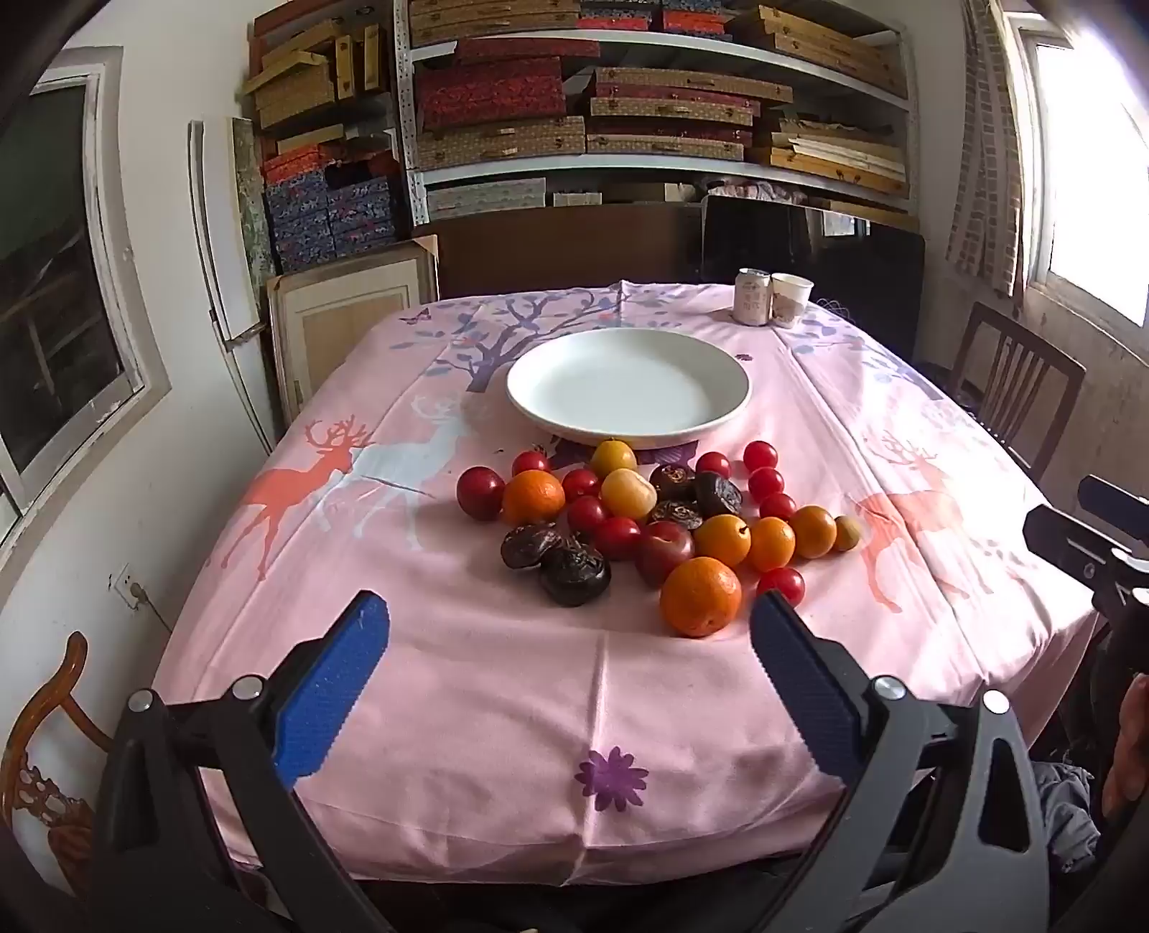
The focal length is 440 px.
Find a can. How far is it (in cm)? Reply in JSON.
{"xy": [752, 286], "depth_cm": 63.8}
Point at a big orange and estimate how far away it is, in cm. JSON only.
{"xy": [700, 601], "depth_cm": 22.6}
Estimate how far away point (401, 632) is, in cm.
25.3
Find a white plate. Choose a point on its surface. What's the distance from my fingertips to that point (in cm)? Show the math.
Where the fingertips would meet: at (567, 588), depth ≈ 13.1 cm
White plate: at (644, 387), depth ≈ 49.1 cm
Forward = object depth - fingertip depth = 49.1 - 13.1 = 36.0 cm
Right of the fingertips ≈ 8.6 cm
Down from the fingertips ≈ -13.2 cm
Total distance = sqrt(forward^2 + right^2 + down^2) = sqrt(36.0^2 + 8.6^2 + (-13.2)^2) = 39.3 cm
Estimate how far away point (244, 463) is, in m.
1.25
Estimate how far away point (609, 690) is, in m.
0.21
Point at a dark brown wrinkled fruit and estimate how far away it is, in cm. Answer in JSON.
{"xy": [719, 497], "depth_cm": 30.8}
